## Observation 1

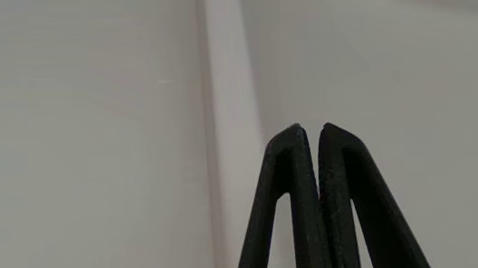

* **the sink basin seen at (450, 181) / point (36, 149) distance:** 223 millimeters.
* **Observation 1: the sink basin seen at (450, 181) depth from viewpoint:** 332 millimeters.
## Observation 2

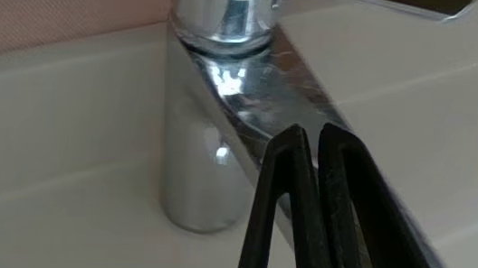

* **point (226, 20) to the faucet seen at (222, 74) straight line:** 22 millimeters.
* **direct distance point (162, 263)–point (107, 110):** 90 millimeters.
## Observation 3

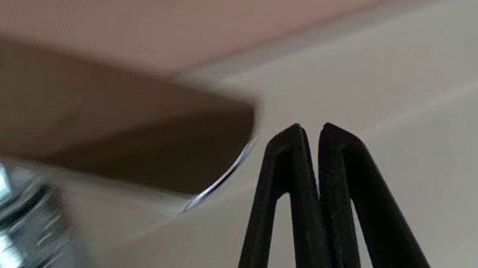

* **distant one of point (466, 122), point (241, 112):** Point (466, 122).
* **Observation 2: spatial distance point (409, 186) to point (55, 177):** 209 millimeters.
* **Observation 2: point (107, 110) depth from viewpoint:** 328 millimeters.
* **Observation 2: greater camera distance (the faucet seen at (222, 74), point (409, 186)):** Point (409, 186).
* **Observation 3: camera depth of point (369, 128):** 360 millimeters.
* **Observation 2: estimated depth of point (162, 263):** 311 millimeters.
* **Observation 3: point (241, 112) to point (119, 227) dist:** 205 millimeters.
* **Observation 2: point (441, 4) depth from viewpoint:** 176 millimeters.
